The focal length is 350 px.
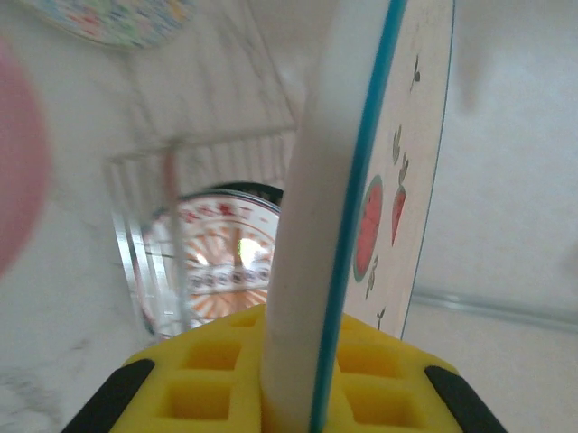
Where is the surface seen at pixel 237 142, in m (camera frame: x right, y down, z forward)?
(-0.065, -0.095, 0.462)

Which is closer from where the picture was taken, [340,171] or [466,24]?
[340,171]

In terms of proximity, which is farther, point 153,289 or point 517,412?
point 517,412

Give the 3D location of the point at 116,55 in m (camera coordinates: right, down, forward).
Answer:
(-0.146, -0.136, 0.299)

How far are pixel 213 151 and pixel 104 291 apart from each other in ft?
0.646

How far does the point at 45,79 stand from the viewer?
0.252 m

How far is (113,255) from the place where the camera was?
0.313m

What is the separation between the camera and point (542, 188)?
1.699 ft

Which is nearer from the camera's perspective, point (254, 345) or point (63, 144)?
point (254, 345)

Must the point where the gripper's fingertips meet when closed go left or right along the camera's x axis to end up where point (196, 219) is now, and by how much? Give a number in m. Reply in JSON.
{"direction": "left", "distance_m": 0.079}

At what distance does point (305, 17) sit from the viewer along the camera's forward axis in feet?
1.451

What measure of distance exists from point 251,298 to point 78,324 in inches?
5.68

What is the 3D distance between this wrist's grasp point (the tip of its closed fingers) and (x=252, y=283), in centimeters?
22.0

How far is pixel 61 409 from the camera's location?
284 millimetres

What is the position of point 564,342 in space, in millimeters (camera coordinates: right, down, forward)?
(601, 278, 762)

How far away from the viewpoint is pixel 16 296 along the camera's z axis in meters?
0.248

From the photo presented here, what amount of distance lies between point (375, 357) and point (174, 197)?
1.109 feet

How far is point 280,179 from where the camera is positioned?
1.878 feet

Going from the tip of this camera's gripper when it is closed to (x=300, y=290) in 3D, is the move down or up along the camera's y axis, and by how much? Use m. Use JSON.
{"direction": "up", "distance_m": 0.019}

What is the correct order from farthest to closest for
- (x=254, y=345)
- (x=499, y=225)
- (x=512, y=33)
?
(x=499, y=225) → (x=512, y=33) → (x=254, y=345)

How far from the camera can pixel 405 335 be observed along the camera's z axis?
2.896 ft

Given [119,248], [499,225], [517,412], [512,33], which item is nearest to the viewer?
[119,248]

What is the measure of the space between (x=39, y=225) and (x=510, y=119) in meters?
0.524

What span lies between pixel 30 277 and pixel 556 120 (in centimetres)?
57.0

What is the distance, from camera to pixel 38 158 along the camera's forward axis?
0.253 meters

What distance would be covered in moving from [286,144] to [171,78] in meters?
0.256

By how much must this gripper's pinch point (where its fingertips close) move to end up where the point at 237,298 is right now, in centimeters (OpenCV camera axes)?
(-4.6, 4.5, 22.1)
